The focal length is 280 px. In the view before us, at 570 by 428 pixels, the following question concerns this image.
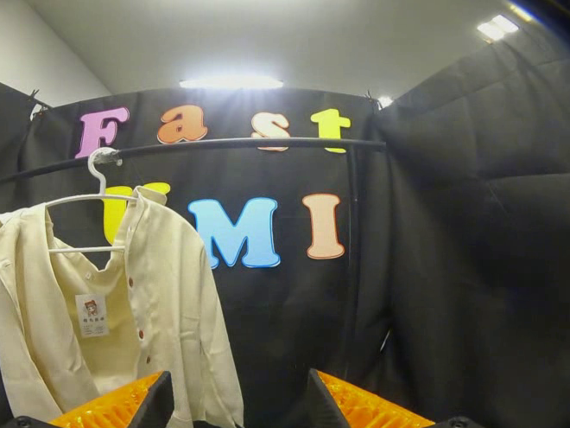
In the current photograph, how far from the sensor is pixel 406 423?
72 mm

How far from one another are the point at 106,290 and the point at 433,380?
1.060 metres

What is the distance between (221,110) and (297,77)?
5.421ft

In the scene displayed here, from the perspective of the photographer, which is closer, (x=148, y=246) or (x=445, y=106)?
(x=148, y=246)

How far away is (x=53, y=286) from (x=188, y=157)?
90.2cm

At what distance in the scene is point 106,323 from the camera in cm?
36.9

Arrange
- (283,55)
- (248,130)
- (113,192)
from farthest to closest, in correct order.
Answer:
(283,55) → (248,130) → (113,192)

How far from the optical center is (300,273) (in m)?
1.102

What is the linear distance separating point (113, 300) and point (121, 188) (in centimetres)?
76.3

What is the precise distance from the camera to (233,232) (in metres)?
1.052

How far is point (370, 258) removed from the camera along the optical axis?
3.866 feet

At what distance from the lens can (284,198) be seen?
1.148 m

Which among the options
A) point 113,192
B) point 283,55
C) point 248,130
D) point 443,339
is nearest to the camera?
point 443,339

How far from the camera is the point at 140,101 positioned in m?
1.099

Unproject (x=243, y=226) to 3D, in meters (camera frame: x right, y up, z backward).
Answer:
(-0.160, -0.056, -1.068)

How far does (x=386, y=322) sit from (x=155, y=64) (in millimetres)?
2894

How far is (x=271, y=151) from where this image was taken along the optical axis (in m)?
1.189

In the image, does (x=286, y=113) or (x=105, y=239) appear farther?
(x=286, y=113)

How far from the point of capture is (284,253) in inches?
43.16

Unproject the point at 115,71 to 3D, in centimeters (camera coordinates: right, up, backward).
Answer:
(-154.0, 171.2, -201.0)

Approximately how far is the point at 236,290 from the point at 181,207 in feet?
1.407

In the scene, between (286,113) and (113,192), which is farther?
(286,113)

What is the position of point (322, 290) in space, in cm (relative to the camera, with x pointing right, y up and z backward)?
(16.6, -36.2, -111.7)
